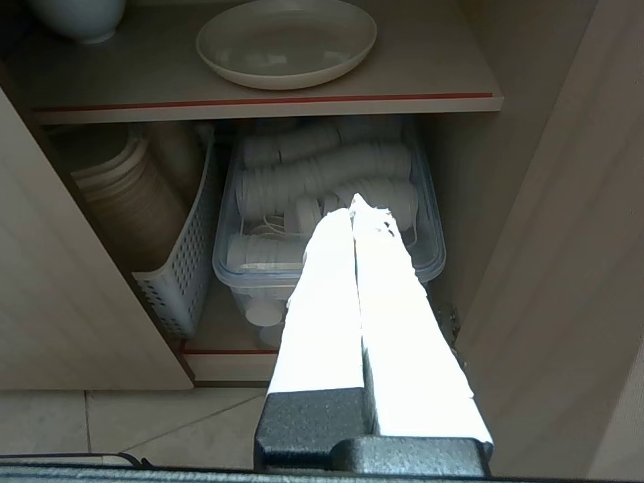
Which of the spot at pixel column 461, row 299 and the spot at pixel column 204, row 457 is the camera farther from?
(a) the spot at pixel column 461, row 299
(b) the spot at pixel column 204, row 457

b

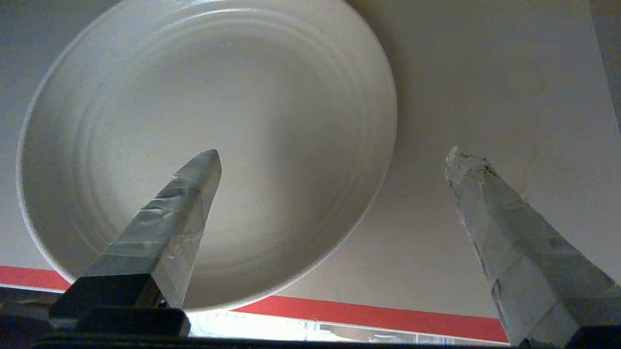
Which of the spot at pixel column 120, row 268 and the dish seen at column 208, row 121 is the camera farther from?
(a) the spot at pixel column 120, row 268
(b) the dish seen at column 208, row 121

b

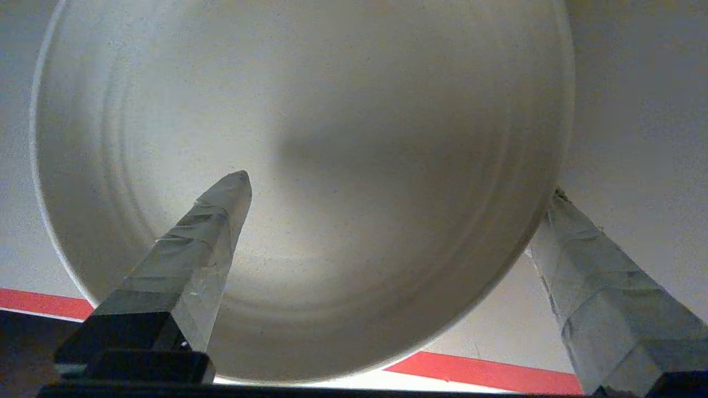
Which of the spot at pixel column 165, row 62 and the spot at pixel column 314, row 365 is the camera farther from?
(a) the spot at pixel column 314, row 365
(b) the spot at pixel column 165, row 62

b

